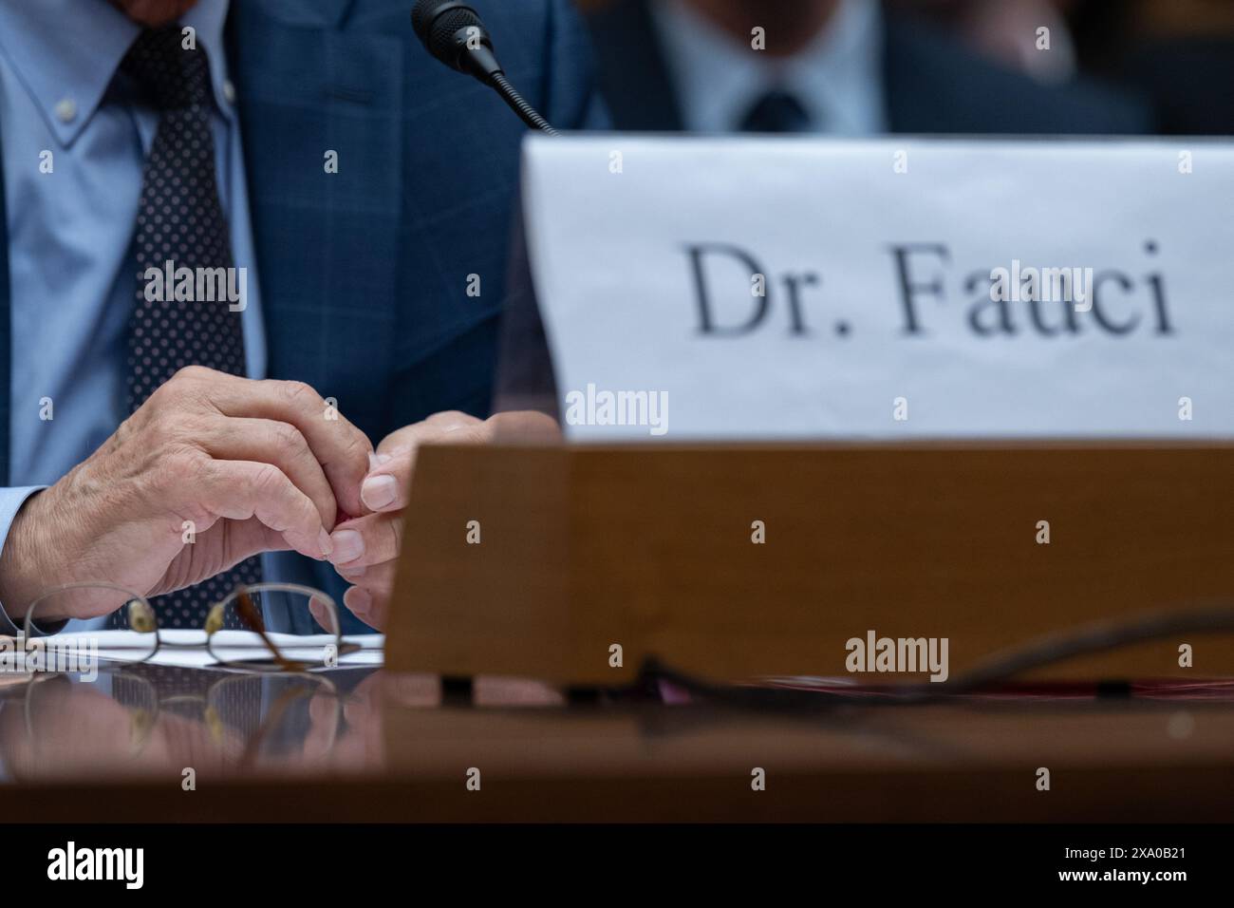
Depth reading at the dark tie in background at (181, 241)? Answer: about 97 cm
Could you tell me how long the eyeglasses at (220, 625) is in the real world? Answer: about 13 cm
